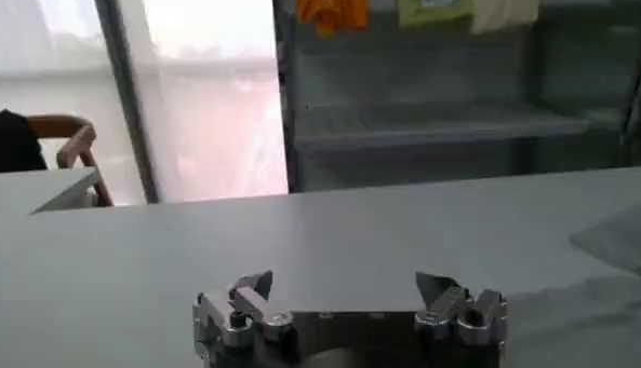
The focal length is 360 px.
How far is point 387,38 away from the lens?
4.195 ft

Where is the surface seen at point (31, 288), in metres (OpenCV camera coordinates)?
(-0.281, 0.102, 0.344)

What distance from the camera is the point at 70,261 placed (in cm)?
38.5

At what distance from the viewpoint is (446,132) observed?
1.043 m

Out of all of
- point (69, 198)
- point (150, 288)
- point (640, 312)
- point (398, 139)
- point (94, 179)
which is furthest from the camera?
point (398, 139)

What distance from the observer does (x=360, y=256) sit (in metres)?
0.366

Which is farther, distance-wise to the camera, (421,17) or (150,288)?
(421,17)

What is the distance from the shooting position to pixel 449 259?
351 millimetres

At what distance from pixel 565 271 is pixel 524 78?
1.272m

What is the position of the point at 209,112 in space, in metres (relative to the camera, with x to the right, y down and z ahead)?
(-0.482, -0.309, 1.558)

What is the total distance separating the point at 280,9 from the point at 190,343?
74.9cm

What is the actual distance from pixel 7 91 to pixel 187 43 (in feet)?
2.632

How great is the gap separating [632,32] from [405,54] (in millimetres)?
634

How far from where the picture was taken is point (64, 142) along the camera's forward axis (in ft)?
5.058

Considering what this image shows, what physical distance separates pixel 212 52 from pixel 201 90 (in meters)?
0.163

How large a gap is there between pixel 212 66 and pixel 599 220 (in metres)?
1.432

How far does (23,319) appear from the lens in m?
0.304

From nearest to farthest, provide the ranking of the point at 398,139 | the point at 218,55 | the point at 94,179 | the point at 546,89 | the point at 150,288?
the point at 150,288 → the point at 94,179 → the point at 398,139 → the point at 546,89 → the point at 218,55

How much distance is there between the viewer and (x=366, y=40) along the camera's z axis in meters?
1.277

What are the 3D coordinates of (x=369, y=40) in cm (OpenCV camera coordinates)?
(17.4, -51.1, 127.7)

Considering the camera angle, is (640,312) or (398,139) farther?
(398,139)

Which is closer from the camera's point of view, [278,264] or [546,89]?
[278,264]

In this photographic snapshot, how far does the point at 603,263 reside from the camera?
33.0 cm
